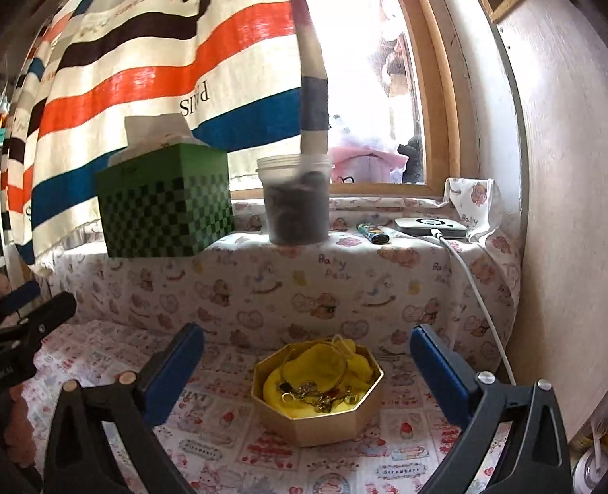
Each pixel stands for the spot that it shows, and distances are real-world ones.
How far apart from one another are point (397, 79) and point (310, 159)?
0.313m

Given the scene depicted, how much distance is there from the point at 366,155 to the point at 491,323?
1.169 feet

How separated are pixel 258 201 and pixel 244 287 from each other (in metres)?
0.154

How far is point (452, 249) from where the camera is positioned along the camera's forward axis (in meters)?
0.225

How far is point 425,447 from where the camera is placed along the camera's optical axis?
5.55 inches

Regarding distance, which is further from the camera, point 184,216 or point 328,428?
point 184,216

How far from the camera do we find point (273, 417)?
0.167 metres

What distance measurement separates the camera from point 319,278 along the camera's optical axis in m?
0.268

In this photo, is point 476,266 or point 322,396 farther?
point 476,266

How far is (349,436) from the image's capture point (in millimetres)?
157

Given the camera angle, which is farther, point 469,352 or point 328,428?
point 469,352

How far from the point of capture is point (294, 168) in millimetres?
259

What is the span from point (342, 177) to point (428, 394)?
0.386m

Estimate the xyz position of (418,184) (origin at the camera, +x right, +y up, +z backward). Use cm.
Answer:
(20.7, 11.6, -39.9)

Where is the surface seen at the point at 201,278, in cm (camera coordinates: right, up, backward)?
(-13.3, -4.0, -29.4)

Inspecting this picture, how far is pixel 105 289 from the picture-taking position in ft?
1.094

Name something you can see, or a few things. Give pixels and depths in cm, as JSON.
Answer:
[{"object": "printed cloth", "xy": [238, 444], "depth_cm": 16.0}, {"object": "octagonal box", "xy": [321, 418], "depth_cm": 15.1}, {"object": "covered ledge", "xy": [349, 265], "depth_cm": 25.8}, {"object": "tissue box", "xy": [166, 214], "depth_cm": 25.2}]

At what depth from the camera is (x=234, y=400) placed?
21.7 centimetres
